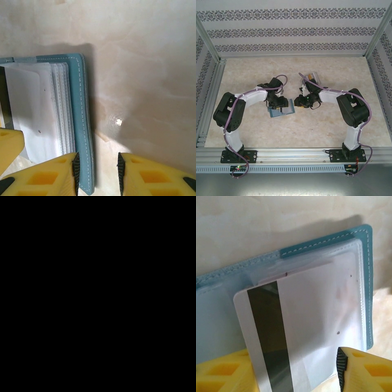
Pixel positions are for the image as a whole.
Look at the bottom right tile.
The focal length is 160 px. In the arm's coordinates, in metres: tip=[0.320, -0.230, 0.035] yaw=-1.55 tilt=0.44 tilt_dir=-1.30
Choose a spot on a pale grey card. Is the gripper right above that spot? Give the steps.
Pale grey card: at (307, 319)
Where the gripper would land: (302, 354)
Offset right in the image ~ 0.004 m
Offset up in the image ~ 0.021 m
Image right, in the arm's axes = (cos(yaw), sin(yaw)) = (cos(-1.55), sin(-1.55)) = (0.021, -1.000)
Image up, in the arm's axes = (-sin(yaw), cos(yaw)) = (1.000, 0.021)
Move = offset right * image right + offset up * image up = 0.004 * (0.021, -1.000) + 0.021 * (1.000, 0.021) = (0.021, -0.004) m
Target = tip + move = (0.320, -0.230) + (0.021, -0.004) = (0.341, -0.234) m
Distance to move = sqrt(0.021**2 + (-0.004)**2) = 0.021 m
Lined up (within 0.02 m)? 0.021 >= 0.02, so no
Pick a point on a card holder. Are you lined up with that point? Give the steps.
Card holder: at (368, 277)
Where the gripper would land: (302, 354)
Offset right in the image ~ 0.064 m
Offset up in the image ~ 0.036 m
Image right, in the arm's axes = (cos(yaw), sin(yaw)) = (cos(-1.55), sin(-1.55)) = (0.021, -1.000)
Image up, in the arm's axes = (-sin(yaw), cos(yaw)) = (1.000, 0.021)
Move = offset right * image right + offset up * image up = 0.064 * (0.021, -1.000) + 0.036 * (1.000, 0.021) = (0.037, -0.063) m
Target = tip + move = (0.320, -0.230) + (0.037, -0.063) = (0.357, -0.293) m
Distance to move = sqrt(0.037**2 + (-0.063)**2) = 0.073 m
Lined up (within 0.02 m)? 0.073 >= 0.02, so no
